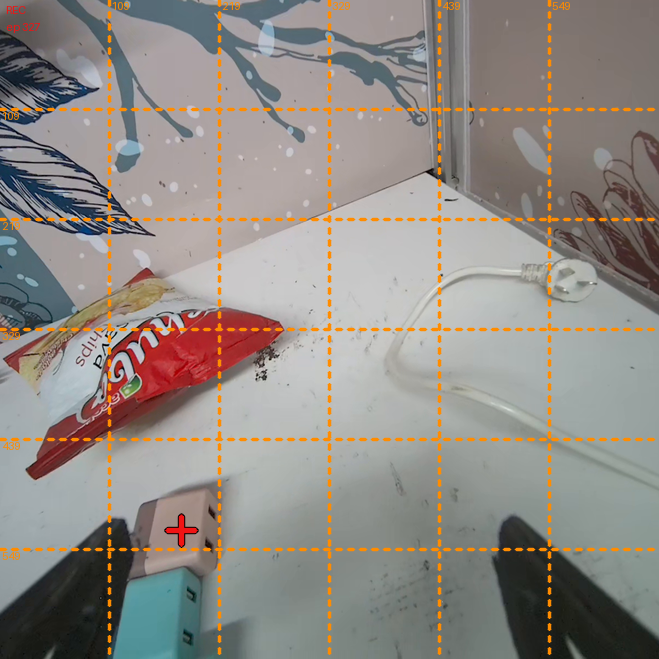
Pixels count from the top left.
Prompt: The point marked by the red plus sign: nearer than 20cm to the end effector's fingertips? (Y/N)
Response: Y

